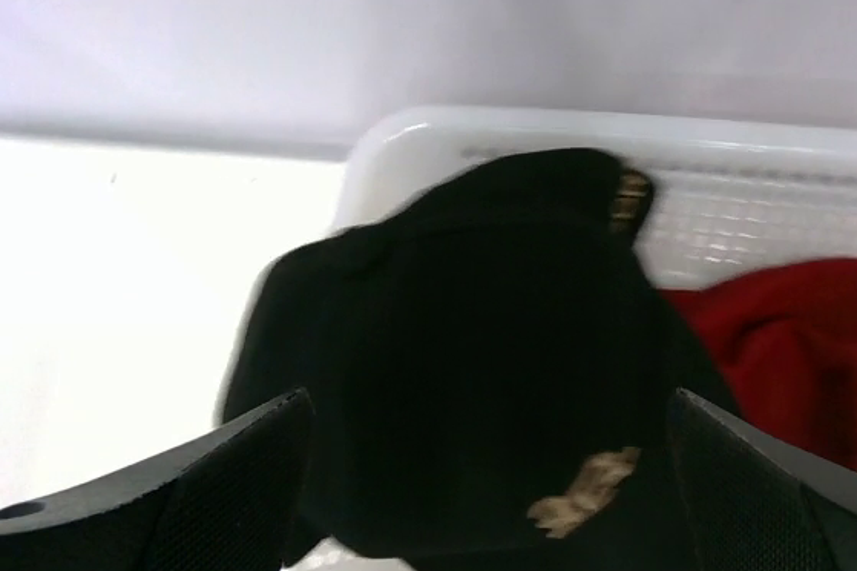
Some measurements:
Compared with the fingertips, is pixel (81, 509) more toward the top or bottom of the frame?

Bottom

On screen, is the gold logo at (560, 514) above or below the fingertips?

Below

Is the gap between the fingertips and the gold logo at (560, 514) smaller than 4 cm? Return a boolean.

False

